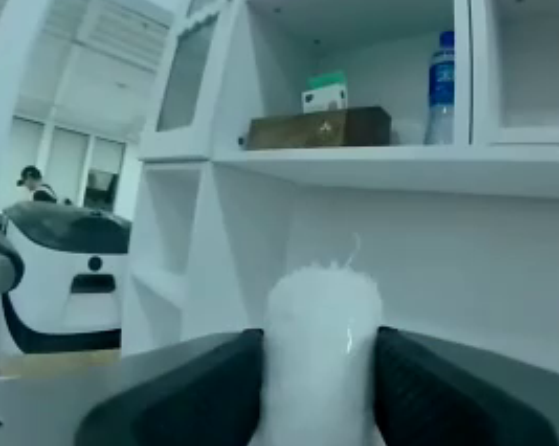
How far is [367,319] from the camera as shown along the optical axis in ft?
0.343

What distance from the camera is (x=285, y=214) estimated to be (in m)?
0.675

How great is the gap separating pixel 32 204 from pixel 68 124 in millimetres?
5260

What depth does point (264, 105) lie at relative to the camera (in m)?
0.591

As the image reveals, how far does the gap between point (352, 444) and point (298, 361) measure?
3.6 cm

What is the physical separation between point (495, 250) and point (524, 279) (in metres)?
0.067

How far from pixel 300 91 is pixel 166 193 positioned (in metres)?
0.400

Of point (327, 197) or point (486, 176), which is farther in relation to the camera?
point (327, 197)

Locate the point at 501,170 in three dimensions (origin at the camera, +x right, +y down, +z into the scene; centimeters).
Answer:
(21.8, -4.6, 26.2)

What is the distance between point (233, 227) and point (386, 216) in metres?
0.294

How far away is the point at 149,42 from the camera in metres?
2.268

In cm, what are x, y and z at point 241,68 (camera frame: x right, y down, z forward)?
(-7.6, -28.2, 53.9)

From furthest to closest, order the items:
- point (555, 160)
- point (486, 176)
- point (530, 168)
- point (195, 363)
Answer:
point (486, 176), point (530, 168), point (555, 160), point (195, 363)

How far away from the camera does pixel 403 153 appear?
295 millimetres

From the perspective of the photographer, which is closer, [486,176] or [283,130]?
[486,176]

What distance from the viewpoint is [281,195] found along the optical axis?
0.659 metres

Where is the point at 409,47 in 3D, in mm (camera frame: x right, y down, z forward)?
(254, -347, 529)

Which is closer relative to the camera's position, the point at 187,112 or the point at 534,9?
the point at 534,9

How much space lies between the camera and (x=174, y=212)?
0.771m

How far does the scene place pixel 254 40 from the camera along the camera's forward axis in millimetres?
546

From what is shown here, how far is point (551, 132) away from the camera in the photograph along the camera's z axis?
0.197 m

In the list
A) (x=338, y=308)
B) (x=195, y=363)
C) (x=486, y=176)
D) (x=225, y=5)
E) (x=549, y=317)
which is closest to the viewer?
(x=195, y=363)

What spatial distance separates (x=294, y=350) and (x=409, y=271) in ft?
1.696
